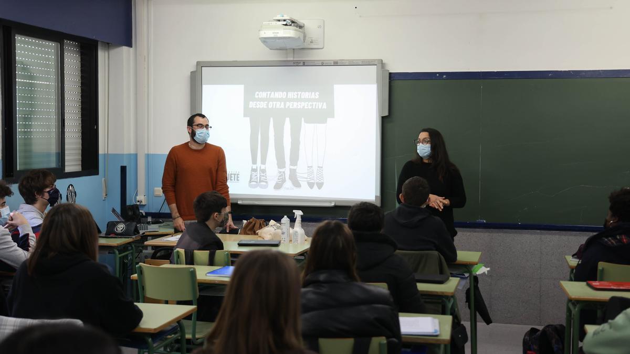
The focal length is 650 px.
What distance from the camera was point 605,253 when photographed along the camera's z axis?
12.6 ft

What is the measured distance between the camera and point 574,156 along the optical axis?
5.75m

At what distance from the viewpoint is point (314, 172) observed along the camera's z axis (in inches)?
247

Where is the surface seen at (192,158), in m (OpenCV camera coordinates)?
(-1.10, -0.16, 5.80)

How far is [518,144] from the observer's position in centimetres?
586

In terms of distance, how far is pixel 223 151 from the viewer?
19.8 feet

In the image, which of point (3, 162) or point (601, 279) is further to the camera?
point (3, 162)

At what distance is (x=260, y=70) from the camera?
249 inches

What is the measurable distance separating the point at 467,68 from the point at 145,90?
3194 mm

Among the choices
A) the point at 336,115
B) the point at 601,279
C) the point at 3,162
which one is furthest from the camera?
the point at 336,115

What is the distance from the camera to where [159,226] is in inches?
241

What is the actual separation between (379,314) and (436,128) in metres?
3.93

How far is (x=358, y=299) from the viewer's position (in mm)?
2285

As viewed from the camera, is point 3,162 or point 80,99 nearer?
point 3,162

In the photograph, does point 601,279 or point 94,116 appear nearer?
point 601,279

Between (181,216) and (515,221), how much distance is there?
119 inches

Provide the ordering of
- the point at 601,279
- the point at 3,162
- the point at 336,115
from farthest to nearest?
the point at 336,115, the point at 3,162, the point at 601,279

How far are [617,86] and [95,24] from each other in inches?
187

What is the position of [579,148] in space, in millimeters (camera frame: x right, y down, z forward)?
(2342, -256, 5738)

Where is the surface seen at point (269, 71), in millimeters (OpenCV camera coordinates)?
(-443, -1030, 6320)

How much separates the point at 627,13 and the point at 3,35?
5.25 m

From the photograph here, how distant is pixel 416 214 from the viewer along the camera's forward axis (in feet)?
13.2

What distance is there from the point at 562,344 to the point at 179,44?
15.1 ft
